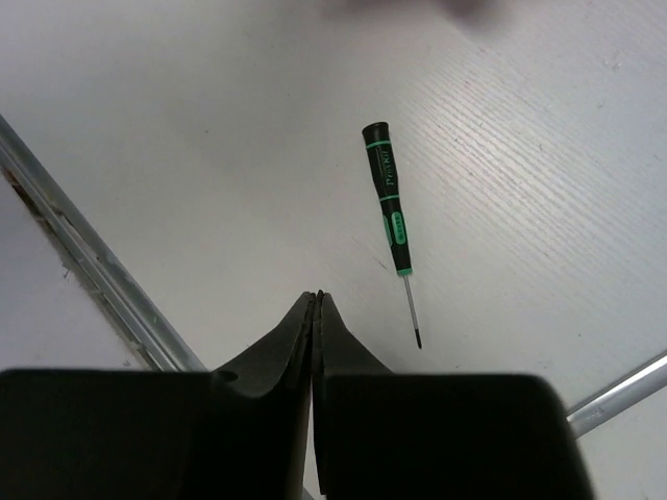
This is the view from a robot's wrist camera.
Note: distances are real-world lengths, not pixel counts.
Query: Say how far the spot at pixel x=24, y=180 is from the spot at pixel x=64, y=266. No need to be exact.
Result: 4 inches.
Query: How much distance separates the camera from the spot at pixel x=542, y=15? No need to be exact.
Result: 9 inches.
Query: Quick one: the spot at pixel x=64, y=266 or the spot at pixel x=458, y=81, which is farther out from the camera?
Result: The spot at pixel x=64, y=266.
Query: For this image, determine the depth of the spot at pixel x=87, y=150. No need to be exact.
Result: 14 inches.
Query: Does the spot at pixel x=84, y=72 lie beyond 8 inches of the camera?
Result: Yes.
